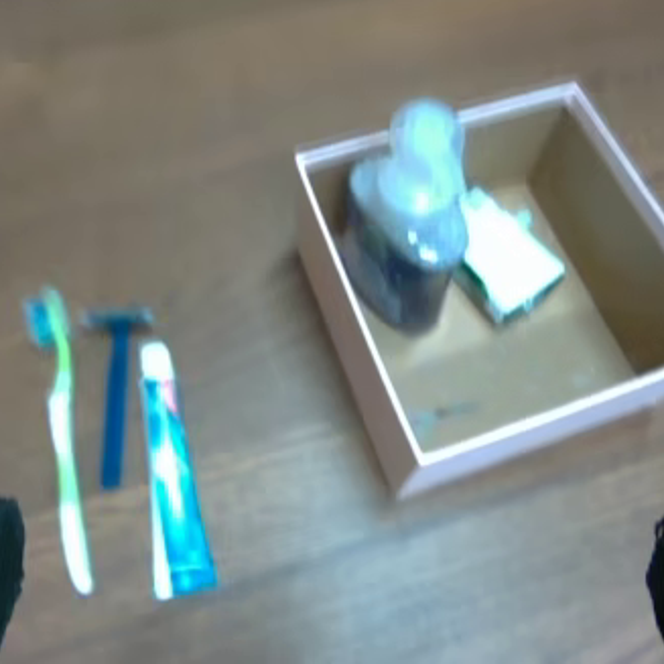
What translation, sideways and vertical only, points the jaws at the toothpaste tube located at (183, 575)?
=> 8.5 centimeters to the left / 23.2 centimeters down
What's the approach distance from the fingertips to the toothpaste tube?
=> approximately 19.5 centimeters
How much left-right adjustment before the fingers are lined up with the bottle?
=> 3.7 centimeters to the right
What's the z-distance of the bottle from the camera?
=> approximately 34.9 centimeters
